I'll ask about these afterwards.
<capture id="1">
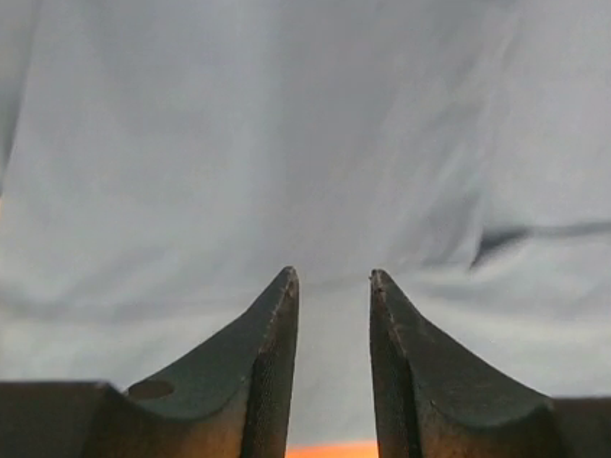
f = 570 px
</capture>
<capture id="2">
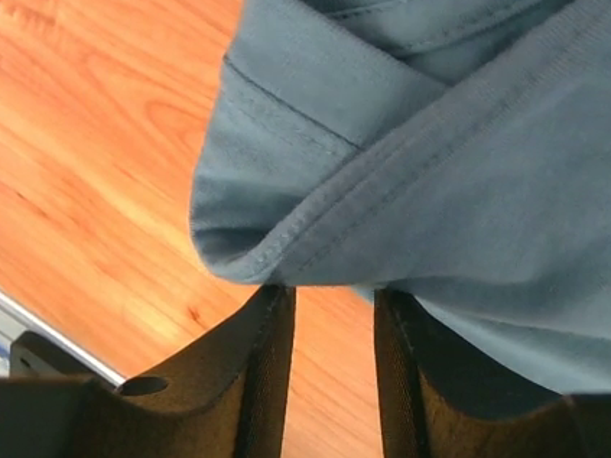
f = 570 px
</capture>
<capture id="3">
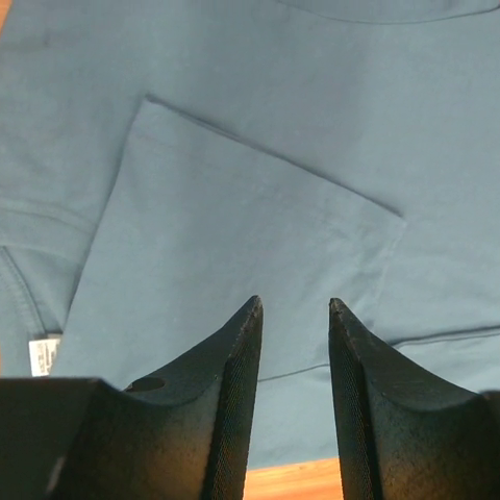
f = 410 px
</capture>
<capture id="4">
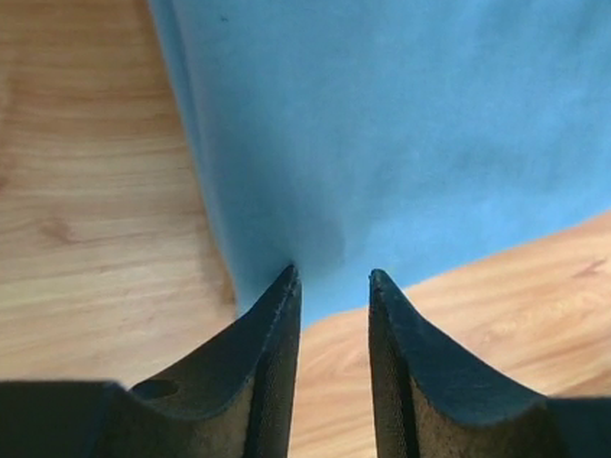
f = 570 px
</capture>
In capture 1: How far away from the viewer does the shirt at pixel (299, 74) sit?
245 mm

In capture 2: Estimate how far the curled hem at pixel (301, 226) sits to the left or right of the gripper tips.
7 mm to the left

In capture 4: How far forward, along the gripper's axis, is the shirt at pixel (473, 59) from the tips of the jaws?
44 mm

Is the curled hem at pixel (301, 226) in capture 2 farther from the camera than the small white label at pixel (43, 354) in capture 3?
No

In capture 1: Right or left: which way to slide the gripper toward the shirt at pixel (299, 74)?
Left

